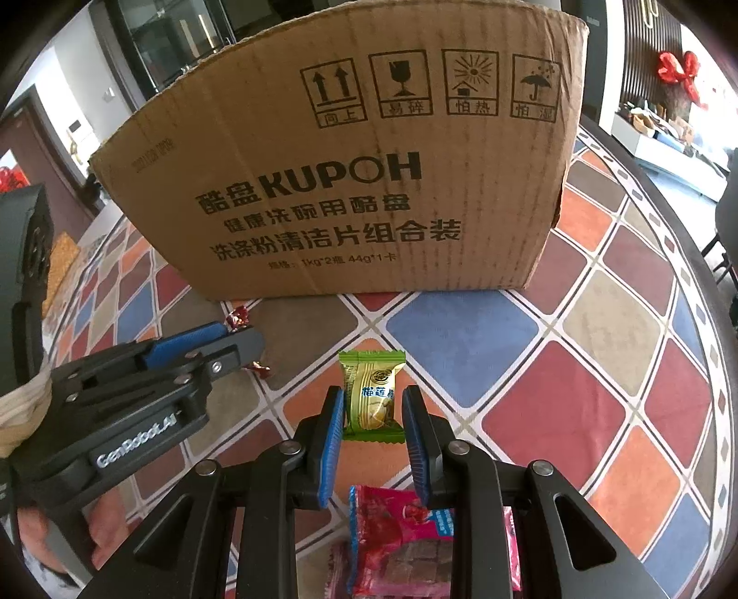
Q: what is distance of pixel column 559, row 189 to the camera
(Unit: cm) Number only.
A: 9.0
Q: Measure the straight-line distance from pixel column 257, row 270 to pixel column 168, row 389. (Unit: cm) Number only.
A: 9.8
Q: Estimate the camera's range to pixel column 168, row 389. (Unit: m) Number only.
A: 0.077
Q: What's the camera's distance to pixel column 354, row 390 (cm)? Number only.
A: 12.1
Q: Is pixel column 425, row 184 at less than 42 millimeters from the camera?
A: No.
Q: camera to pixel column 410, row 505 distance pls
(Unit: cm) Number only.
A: 10.2
